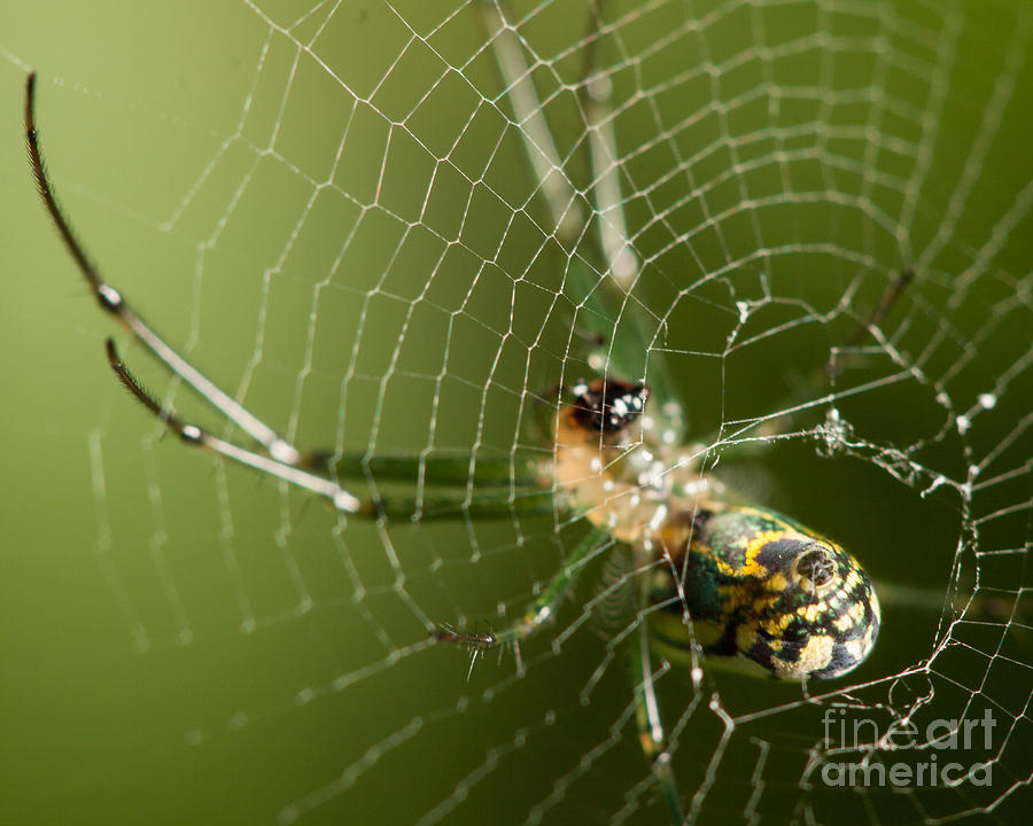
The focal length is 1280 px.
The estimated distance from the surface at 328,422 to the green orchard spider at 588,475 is 0.4 in.
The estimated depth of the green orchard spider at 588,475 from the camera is 0.9 in.
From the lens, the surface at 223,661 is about 1.3 in away.
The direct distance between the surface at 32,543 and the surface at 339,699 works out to 0.3 in.
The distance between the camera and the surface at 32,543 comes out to 1.2 in.
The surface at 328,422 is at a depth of 1.3 in.
